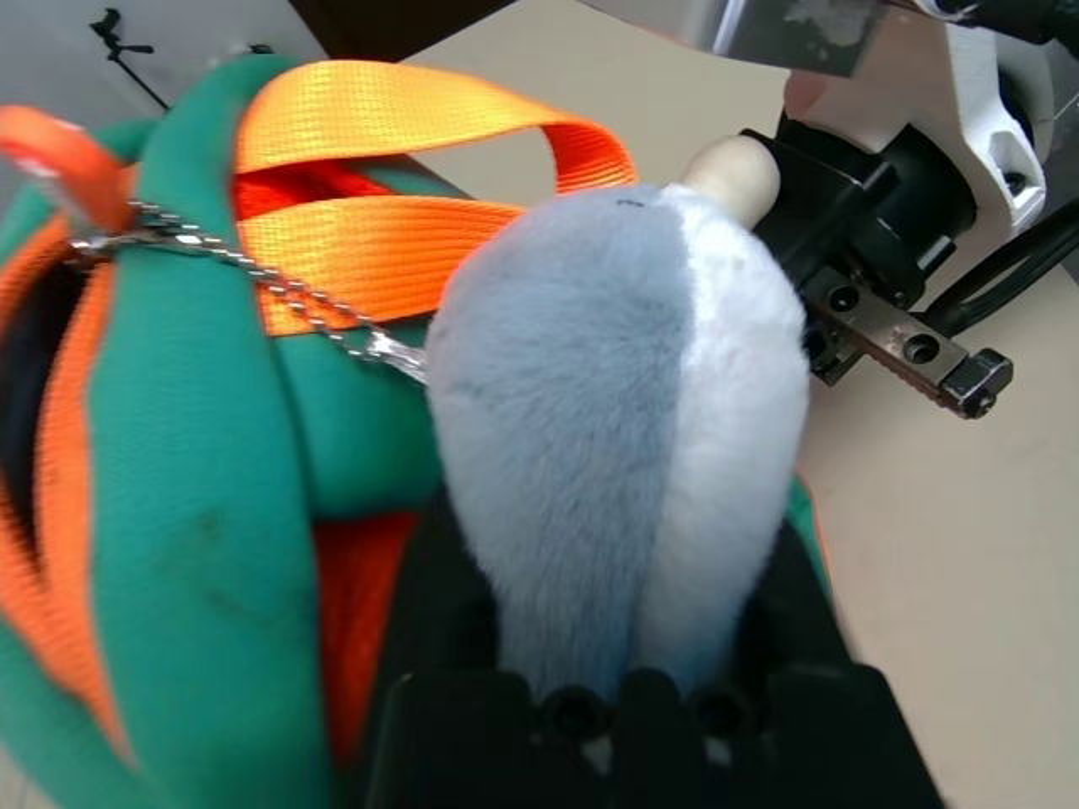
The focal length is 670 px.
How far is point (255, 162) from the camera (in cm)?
11.4
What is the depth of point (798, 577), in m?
0.083
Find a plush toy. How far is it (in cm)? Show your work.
Position in the image: (619, 371)
Endpoints: (445, 462), (806, 398)
Size in the image = sqrt((806 - 445)^2 + (462 - 398)^2) = 367 px
Actual size ≈ 4.6 cm
Depth = focal length * actual size / size in the image = 670 * 4.6 / 367 = 8.4 cm
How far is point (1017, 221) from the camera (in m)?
0.149
